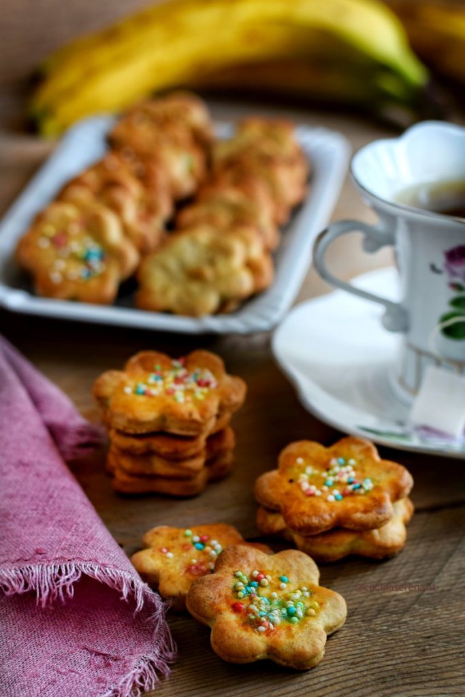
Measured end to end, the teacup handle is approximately 5 cm.
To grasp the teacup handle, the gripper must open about 3 cm.
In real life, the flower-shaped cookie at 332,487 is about 5 cm long.
